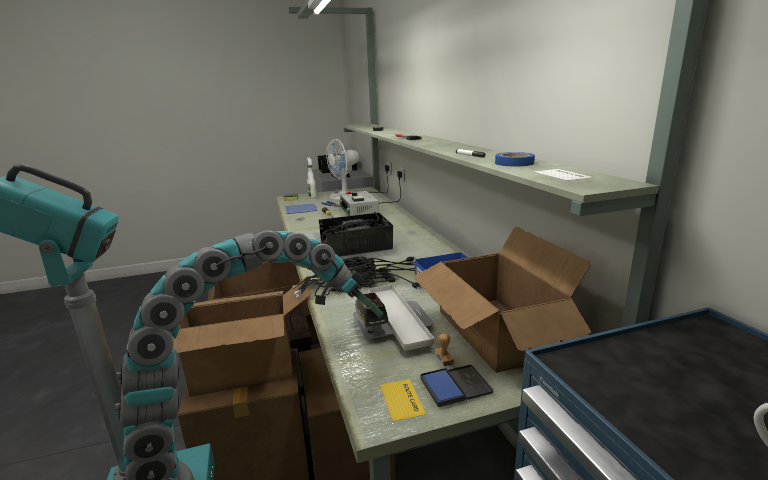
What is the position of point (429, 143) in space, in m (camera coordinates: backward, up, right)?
(-1.797, 0.408, 0.192)

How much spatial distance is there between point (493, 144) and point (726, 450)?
1.261 meters

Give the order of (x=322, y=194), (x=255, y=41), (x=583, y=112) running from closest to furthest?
1. (x=583, y=112)
2. (x=322, y=194)
3. (x=255, y=41)

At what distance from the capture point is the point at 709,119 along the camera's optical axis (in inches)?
34.23

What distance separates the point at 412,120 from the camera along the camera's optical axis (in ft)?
7.953

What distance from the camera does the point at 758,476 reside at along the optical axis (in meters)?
0.537

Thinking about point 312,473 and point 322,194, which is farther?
point 322,194

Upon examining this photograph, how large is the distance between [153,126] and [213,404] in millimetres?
2751

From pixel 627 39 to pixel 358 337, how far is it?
1045 mm

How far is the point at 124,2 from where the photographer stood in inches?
122.59

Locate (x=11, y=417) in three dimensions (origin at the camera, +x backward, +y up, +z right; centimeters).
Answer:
(-207.7, -86.7, -181.9)

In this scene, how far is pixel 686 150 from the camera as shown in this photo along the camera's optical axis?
924mm

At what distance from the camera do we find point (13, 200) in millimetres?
862

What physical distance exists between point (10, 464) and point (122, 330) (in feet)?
3.566

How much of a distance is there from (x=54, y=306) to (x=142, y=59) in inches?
78.09

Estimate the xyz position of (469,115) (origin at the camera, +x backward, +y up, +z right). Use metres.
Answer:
(-1.799, 0.527, 0.362)

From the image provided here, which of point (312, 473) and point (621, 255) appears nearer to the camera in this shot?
point (621, 255)

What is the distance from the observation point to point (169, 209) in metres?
3.637

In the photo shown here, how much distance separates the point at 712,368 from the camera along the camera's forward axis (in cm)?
73.9

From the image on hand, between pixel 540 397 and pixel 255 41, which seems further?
pixel 255 41

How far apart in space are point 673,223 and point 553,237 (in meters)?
0.426

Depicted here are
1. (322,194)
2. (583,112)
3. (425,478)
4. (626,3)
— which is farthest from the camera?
(322,194)

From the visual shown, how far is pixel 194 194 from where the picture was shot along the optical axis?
3.660 meters
